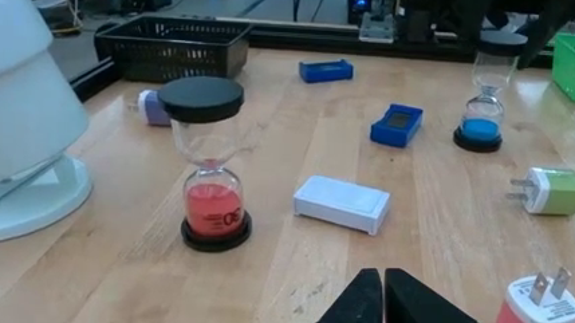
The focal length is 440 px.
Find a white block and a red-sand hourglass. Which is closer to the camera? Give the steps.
White block: at (337, 201), depth ≈ 29.7 cm
Red-sand hourglass: at (199, 99), depth ≈ 22.4 cm
Comparison: 22.4 < 29.7
Closer to the camera: red-sand hourglass
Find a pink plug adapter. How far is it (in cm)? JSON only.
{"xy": [539, 315], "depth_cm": 19.6}
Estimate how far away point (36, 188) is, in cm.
30.5
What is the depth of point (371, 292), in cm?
8.9
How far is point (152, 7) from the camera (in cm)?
361.2
